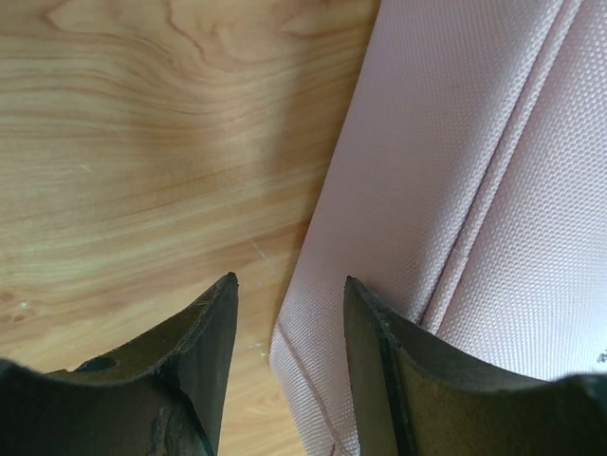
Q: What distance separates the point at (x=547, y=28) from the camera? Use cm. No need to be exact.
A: 10 centimetres
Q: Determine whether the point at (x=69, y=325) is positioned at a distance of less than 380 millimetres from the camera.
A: Yep
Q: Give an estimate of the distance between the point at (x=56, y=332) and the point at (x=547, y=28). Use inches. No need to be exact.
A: 8 inches
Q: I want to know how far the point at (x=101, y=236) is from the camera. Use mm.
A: 170 millimetres
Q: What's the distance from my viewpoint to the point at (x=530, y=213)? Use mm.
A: 114 millimetres
